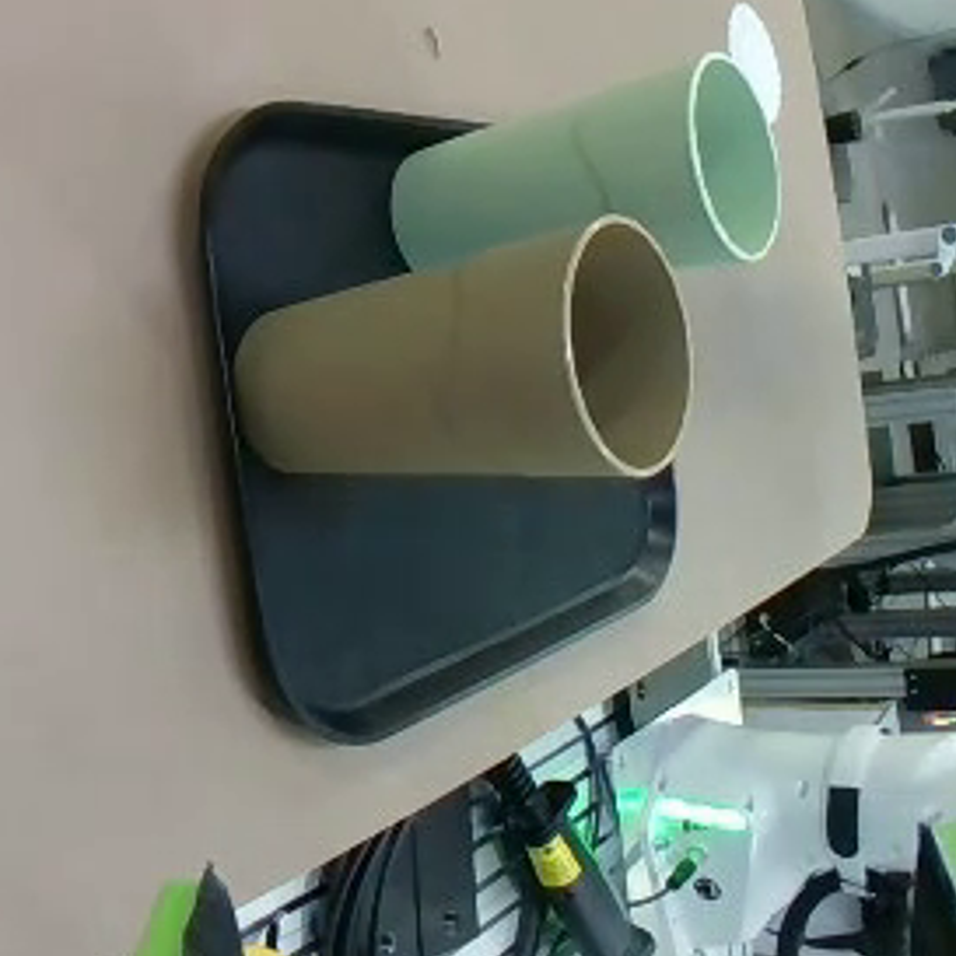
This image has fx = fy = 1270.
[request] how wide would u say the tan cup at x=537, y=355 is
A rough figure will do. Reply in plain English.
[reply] It's about 71 millimeters across.
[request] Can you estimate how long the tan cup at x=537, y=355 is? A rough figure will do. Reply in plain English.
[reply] It comes to about 169 millimeters.
